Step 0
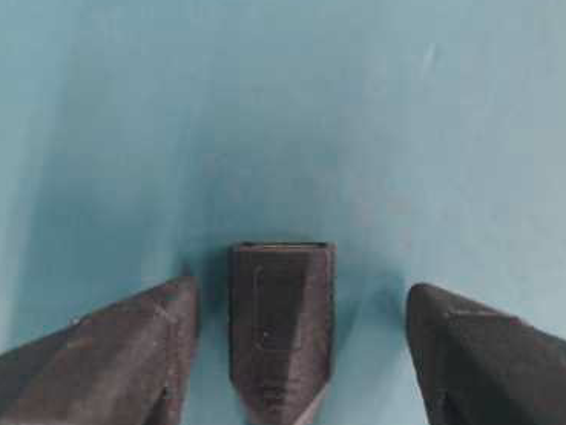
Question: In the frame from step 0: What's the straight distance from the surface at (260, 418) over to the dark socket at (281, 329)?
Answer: Taking depth into account, the surface at (260, 418) and the dark socket at (281, 329) are 1.5 centimeters apart.

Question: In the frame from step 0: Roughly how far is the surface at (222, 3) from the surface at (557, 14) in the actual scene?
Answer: The distance from the surface at (222, 3) to the surface at (557, 14) is 5.3 centimeters.

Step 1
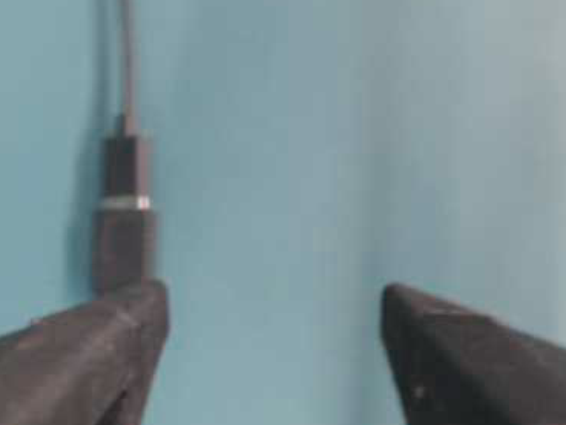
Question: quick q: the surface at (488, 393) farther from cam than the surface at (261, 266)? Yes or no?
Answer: no

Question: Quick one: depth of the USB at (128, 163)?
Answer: From the viewpoint of this photo, the USB at (128, 163) is 29.5 centimeters away.

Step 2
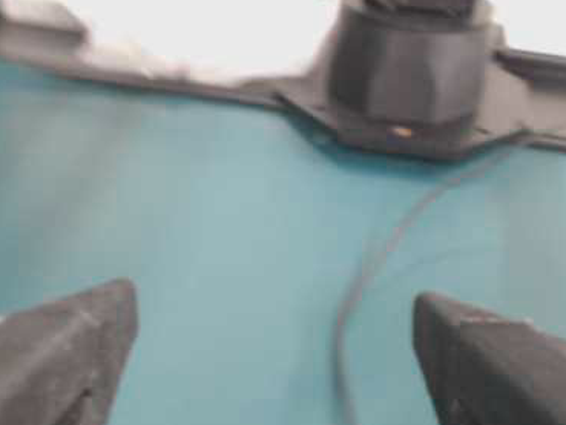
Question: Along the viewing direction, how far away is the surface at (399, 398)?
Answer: The range from the camera to the surface at (399, 398) is 50.9 centimeters.

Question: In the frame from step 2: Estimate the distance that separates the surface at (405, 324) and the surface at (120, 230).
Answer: The distance of the surface at (405, 324) from the surface at (120, 230) is about 18.7 centimeters.

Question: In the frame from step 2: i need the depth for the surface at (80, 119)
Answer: Along the camera's viewing axis, the surface at (80, 119) is 71.5 centimeters out.

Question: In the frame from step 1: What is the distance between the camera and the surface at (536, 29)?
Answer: The distance between the camera and the surface at (536, 29) comes out to 33.3 centimeters.

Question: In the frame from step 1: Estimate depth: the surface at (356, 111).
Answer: From the lens, the surface at (356, 111) is about 31.2 centimeters away.

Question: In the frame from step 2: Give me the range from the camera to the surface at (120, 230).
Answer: The depth of the surface at (120, 230) is 60.8 centimeters.

